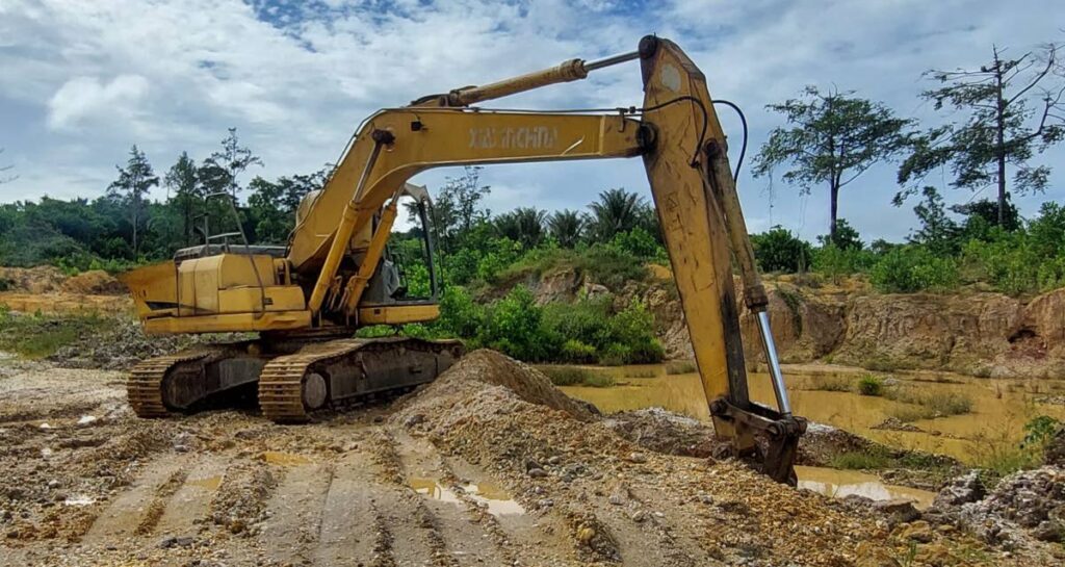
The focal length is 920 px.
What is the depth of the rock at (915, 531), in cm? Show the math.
Edges: (901, 534), (932, 534)
True size: about 19.0 cm
Size in pixels = 932 - 901 = 31 px
Distance = focal length * true size / size in pixels = 920 * 19.0 / 31 = 563.9 cm
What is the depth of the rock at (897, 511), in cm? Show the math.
Edges: (877, 513), (918, 509)
True size: about 27.3 cm
Size in pixels = sqrt((918 - 877)^2 + (513 - 509)^2) = 41 px
Distance = focal length * true size / size in pixels = 920 * 27.3 / 41 = 612.6 cm
